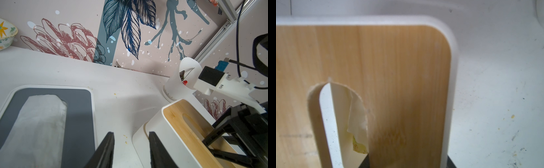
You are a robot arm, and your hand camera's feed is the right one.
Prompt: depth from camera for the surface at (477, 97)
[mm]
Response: 195 millimetres.

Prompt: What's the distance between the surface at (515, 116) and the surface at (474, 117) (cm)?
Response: 7 centimetres.

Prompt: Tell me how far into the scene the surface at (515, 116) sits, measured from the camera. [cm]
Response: 20 centimetres.

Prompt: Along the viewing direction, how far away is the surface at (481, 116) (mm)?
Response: 203 millimetres.

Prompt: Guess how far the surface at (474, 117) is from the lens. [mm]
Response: 203 millimetres.

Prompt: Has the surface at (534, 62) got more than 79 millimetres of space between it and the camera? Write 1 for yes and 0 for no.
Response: 1

